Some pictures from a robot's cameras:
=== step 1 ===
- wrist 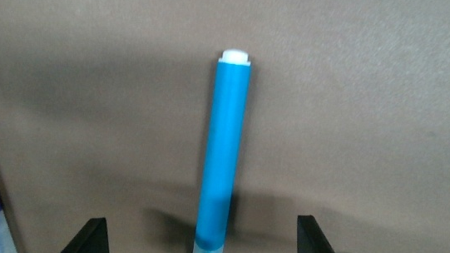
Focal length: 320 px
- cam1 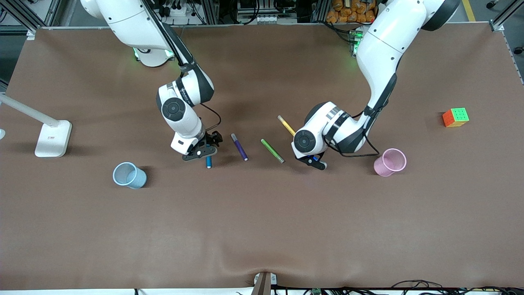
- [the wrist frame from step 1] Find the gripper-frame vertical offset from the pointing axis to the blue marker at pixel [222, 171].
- Nudge it 1.1 in up.
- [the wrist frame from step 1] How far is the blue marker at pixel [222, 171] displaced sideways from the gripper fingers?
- Approximately 0.4 in to the right.
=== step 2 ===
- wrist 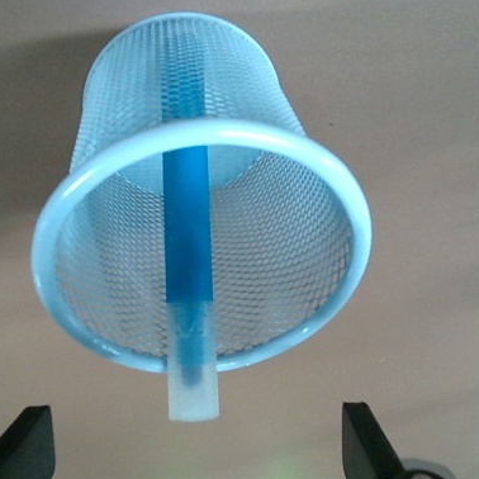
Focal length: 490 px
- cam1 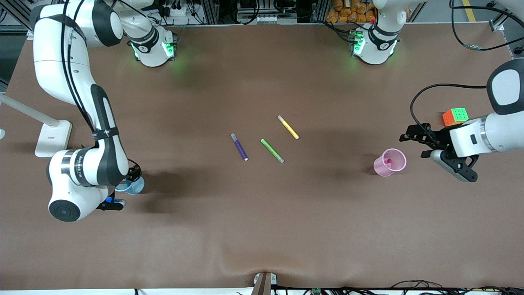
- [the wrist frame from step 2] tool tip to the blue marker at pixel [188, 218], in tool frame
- 0.1 in to the left, 2.6 in up and 0.6 in back in the gripper frame.
